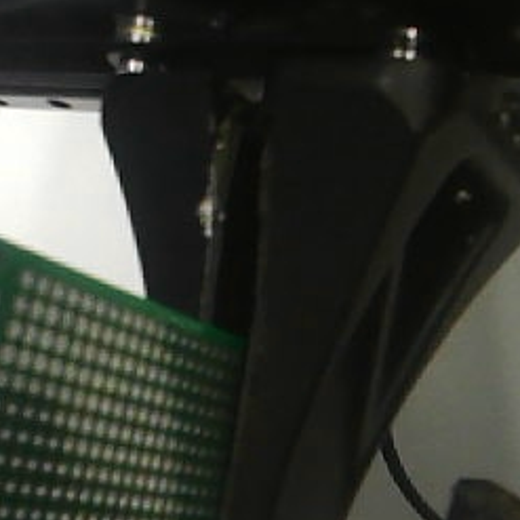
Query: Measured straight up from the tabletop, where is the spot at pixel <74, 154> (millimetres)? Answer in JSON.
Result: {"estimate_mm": 0}
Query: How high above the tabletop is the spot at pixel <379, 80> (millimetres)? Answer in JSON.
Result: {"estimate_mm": 204}
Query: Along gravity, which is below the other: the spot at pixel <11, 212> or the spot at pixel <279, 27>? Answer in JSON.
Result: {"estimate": "spot at pixel <11, 212>"}
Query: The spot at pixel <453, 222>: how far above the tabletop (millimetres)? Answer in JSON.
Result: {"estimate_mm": 176}
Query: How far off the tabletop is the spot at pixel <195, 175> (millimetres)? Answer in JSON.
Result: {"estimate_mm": 183}
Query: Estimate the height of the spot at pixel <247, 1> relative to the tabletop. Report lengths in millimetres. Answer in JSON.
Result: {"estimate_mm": 196}
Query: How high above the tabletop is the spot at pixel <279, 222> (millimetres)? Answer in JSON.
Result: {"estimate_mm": 187}
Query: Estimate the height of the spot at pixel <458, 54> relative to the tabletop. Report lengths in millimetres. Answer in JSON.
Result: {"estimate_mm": 203}
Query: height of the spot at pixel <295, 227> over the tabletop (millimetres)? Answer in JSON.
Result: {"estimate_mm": 187}
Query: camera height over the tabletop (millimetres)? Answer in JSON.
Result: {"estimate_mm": 282}
